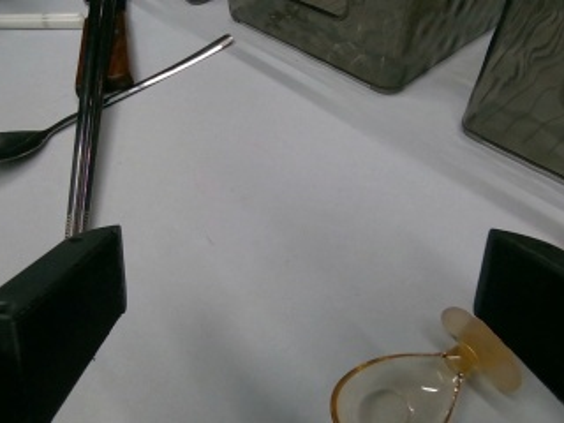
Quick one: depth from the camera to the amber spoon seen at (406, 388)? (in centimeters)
11.9
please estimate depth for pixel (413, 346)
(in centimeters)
12.8
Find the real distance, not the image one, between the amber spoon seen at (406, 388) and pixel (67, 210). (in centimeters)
15.6
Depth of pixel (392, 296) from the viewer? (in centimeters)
14.0
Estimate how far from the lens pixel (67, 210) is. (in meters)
0.170
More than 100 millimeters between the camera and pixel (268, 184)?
yes
